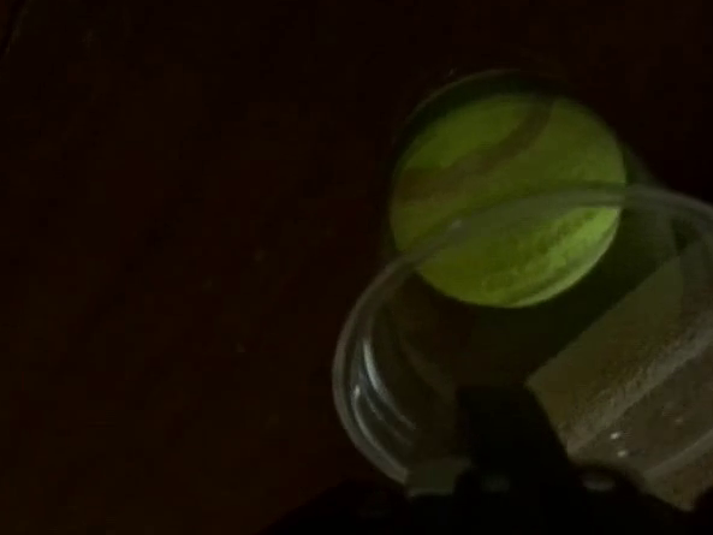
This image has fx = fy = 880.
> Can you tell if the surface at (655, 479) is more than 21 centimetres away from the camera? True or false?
true
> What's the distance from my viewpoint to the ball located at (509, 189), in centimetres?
19.8 centimetres
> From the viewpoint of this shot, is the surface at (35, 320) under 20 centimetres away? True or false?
false
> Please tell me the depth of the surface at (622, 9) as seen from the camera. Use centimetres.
24.3 centimetres
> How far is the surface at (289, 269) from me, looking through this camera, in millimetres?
297 millimetres
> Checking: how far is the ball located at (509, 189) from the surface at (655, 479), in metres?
0.208 metres
